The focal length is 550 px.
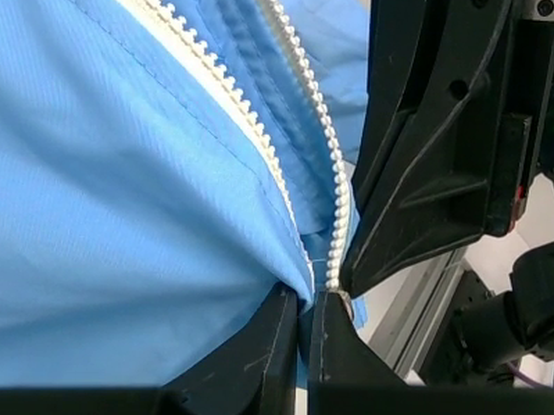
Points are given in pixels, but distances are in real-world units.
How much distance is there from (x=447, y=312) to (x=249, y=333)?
45.7cm

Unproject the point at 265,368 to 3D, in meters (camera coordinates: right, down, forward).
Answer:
(-0.002, 0.027, 0.089)

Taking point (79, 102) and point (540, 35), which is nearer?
point (79, 102)

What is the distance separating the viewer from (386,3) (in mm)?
211

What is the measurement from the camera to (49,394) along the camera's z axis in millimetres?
35

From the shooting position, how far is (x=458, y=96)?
0.633 ft

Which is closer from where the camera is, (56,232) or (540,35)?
(56,232)

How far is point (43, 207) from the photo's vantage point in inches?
4.87

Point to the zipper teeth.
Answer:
(329, 132)

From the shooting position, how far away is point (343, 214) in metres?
0.154

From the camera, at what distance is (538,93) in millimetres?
208

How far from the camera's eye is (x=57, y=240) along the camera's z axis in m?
0.125

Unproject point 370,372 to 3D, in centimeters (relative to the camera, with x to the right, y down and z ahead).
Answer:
(1.5, 2.7, 8.6)

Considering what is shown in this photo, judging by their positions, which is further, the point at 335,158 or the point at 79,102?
the point at 335,158

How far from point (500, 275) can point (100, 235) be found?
626mm

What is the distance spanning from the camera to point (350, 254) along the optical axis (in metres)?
0.176

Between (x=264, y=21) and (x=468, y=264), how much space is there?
21.04 inches
